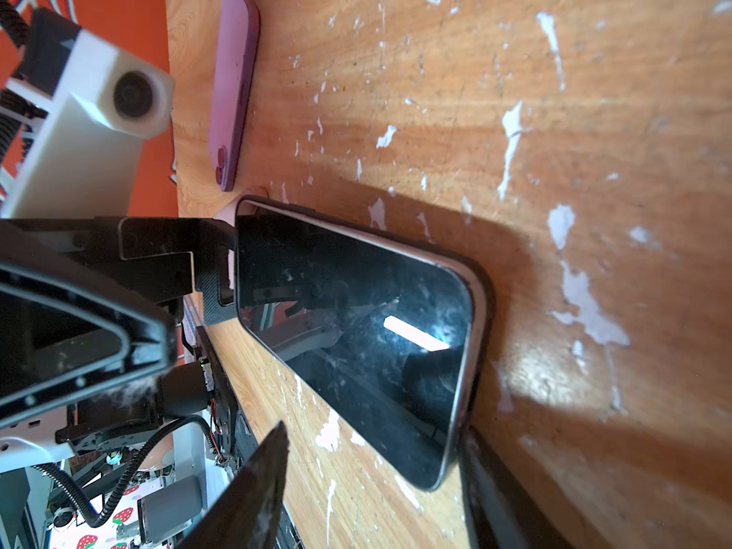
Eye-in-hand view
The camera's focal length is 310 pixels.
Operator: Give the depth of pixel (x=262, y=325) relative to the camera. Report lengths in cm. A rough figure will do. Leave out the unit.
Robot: 17
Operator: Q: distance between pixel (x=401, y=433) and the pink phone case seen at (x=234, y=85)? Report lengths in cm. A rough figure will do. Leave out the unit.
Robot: 26
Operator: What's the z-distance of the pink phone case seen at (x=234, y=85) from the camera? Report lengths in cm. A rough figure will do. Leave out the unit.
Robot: 24
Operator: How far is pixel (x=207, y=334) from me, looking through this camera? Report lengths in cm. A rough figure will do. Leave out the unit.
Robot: 48
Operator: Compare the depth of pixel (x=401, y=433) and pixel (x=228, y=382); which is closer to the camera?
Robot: pixel (x=401, y=433)
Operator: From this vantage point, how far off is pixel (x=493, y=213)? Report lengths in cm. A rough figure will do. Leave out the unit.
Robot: 9
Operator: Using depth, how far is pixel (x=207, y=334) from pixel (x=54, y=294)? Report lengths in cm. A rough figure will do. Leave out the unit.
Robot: 42
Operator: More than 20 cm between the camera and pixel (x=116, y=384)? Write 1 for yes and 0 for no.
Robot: 0
